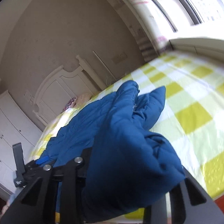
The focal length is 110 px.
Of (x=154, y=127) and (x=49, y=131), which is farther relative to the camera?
(x=49, y=131)

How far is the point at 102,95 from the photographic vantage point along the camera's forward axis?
56.4cm

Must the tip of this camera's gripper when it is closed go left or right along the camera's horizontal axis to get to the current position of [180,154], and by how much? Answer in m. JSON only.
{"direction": "right", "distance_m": 0.096}

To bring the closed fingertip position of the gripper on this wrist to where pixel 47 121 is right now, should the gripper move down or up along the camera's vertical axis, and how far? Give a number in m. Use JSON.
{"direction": "down", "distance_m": 0.149}

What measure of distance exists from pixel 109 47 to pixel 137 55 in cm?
34.1

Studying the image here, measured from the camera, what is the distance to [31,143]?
5.953 ft

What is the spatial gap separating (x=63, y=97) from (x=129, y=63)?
1064mm

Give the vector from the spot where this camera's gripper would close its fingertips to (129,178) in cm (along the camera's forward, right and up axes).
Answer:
(-7.4, 0.8, -0.3)

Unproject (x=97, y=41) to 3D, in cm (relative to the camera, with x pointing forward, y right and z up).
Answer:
(104.3, -17.4, 83.6)

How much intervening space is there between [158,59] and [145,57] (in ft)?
1.54

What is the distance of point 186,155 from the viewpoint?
0.11m

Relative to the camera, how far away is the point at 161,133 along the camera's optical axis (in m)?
0.17

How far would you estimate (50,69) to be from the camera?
50.85 inches

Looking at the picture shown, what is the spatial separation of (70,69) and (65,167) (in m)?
1.45

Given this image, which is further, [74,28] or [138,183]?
[74,28]

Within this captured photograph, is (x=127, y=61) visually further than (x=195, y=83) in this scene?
Yes

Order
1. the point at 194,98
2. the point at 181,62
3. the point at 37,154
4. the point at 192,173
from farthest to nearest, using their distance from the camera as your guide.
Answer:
1. the point at 37,154
2. the point at 181,62
3. the point at 194,98
4. the point at 192,173

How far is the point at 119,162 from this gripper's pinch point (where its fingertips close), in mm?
64

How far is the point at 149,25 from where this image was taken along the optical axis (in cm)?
38.1

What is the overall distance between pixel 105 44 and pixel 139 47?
0.45 metres

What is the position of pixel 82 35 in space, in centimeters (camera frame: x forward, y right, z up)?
(100.9, -36.0, 92.2)

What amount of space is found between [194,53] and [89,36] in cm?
115.3

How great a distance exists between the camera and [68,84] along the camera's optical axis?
4.478 ft

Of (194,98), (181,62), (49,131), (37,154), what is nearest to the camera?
(194,98)

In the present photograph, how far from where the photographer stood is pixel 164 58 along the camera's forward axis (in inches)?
16.91

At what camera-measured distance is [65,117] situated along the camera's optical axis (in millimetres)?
712

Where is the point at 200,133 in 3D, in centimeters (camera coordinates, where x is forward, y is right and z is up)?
(11.6, 13.4, -3.3)
